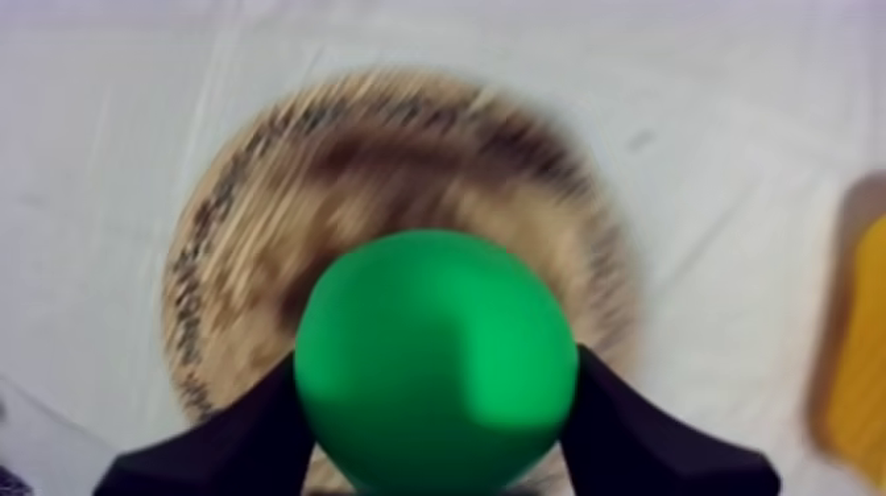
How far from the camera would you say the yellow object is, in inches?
11.0
